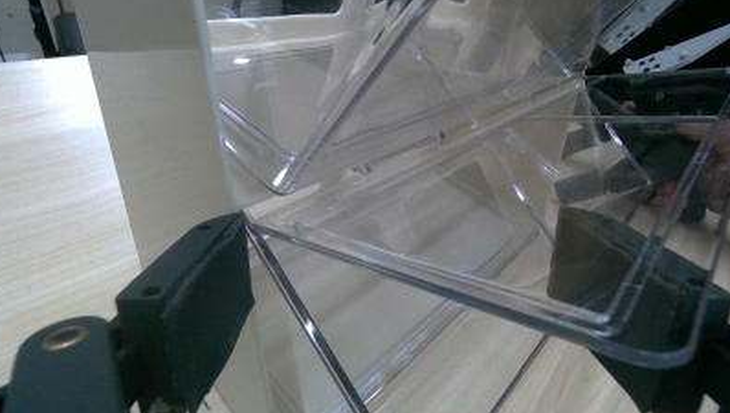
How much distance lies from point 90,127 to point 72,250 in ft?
0.467

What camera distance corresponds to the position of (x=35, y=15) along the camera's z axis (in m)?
0.899

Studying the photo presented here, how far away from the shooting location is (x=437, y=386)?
21.3 centimetres

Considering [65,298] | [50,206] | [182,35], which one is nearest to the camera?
[182,35]

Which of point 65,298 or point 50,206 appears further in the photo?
point 50,206

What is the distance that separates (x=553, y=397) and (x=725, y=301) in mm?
189

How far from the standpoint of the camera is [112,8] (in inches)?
3.98

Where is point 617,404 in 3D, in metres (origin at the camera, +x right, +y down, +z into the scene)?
(0.143, 0.113, 0.225)

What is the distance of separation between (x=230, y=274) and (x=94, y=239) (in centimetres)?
21.0

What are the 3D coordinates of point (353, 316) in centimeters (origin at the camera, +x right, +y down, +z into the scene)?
(-0.7, 6.5, 23.6)

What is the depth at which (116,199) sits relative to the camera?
0.887ft

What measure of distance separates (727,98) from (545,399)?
28.9cm

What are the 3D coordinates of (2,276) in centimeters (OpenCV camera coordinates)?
(-19.5, 3.8, 21.1)

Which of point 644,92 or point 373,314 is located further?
point 644,92

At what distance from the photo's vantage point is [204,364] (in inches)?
2.90

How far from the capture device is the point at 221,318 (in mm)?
80

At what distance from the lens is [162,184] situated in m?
0.131

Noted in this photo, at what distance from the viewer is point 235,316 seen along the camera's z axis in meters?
0.087

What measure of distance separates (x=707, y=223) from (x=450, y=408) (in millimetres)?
370

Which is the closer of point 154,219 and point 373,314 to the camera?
point 154,219

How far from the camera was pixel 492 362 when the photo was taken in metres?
0.232

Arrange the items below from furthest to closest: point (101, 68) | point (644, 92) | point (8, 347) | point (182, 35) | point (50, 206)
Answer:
point (644, 92)
point (50, 206)
point (8, 347)
point (101, 68)
point (182, 35)

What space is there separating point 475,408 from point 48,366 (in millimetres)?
203
